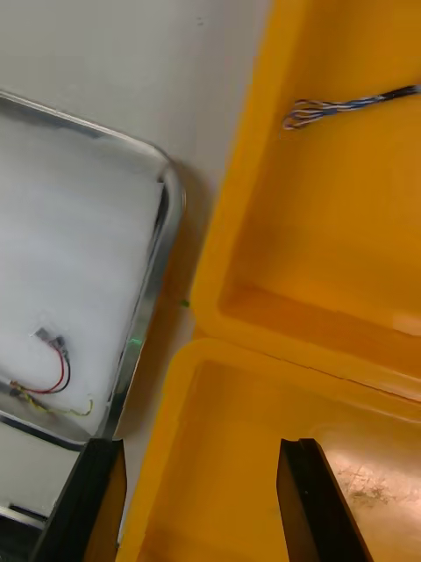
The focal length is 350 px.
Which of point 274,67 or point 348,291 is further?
point 348,291

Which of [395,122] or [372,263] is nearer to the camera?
[395,122]

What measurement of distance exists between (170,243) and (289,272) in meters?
0.091

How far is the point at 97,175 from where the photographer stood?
0.832 ft

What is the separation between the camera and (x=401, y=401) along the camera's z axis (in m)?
0.203

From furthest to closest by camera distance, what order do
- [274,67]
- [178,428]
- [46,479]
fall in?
[46,479] → [178,428] → [274,67]

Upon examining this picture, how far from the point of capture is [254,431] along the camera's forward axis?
296mm

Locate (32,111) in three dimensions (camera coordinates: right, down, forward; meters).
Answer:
(-0.111, -0.110, 0.223)

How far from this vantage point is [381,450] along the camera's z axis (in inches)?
11.17

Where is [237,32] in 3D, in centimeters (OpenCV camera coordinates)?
(2.2, -16.1, 22.3)

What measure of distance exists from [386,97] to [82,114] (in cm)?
20.7

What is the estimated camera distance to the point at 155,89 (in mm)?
239

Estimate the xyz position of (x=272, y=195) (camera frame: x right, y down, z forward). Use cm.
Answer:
(4.9, -6.0, 24.4)

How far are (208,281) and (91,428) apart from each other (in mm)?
190

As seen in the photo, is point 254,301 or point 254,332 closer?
point 254,332

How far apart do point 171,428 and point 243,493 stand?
0.142 m

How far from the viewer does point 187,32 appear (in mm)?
227

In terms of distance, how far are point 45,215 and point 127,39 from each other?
13.9 centimetres

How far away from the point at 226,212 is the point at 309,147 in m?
0.091

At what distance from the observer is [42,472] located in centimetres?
35.4

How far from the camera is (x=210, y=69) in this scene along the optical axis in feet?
0.757

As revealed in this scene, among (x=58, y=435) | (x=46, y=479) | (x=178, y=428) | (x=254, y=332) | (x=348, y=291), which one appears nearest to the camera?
(x=254, y=332)

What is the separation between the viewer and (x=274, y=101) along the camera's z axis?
171 millimetres
